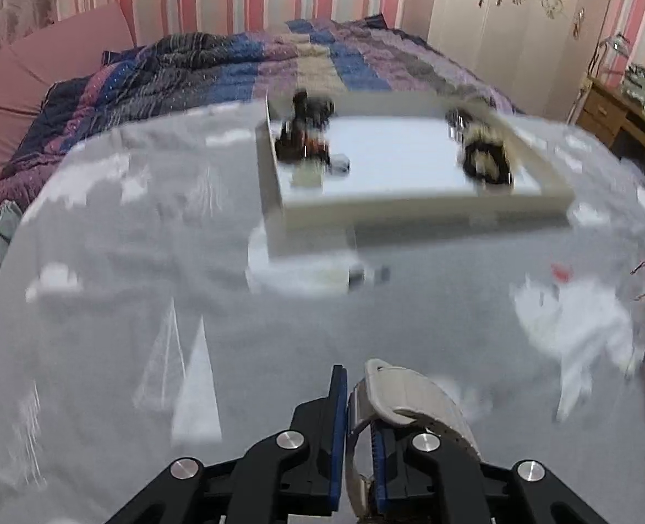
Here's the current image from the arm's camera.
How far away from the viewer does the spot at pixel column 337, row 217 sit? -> 27.7 centimetres.
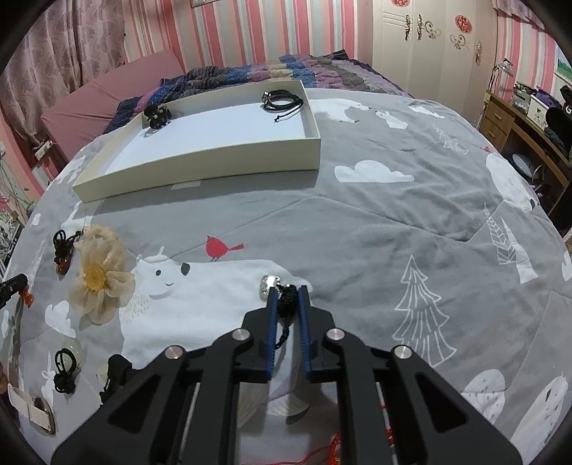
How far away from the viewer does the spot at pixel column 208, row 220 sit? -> 17.4 centimetres.
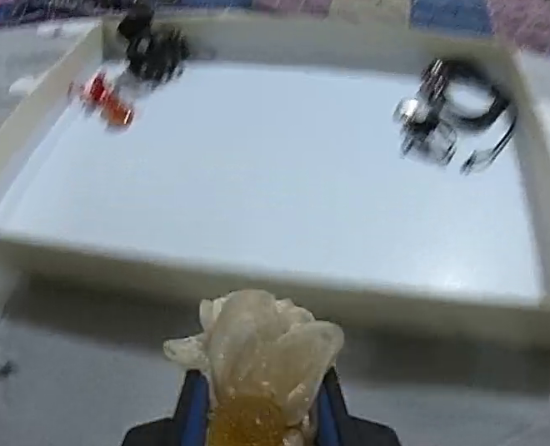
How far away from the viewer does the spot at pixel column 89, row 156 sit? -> 31.6 centimetres.
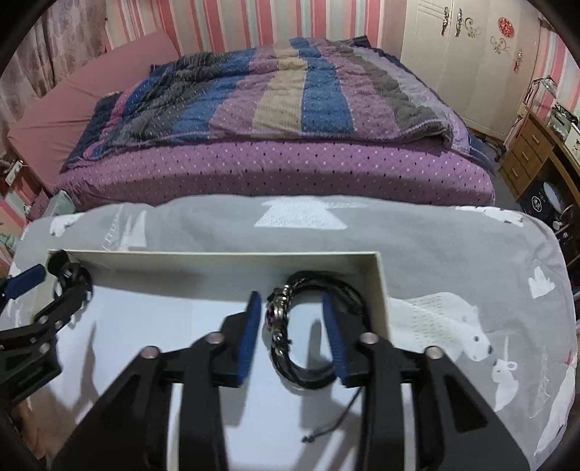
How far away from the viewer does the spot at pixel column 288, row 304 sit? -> 12.9 centimetres.
